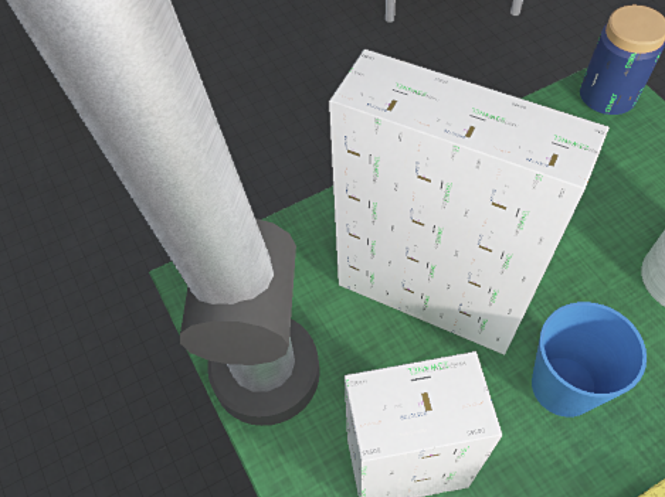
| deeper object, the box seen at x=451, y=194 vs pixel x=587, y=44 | pixel x=587, y=44 |
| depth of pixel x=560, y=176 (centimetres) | 43.0 |
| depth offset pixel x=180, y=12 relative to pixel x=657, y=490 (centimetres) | 157.0 |
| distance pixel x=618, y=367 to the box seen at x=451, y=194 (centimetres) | 23.9 |
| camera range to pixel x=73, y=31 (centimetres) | 26.3 |
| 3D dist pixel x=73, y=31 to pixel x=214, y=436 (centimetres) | 124.0 |
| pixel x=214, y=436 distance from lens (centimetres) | 139.6 |
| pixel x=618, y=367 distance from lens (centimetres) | 58.6 |
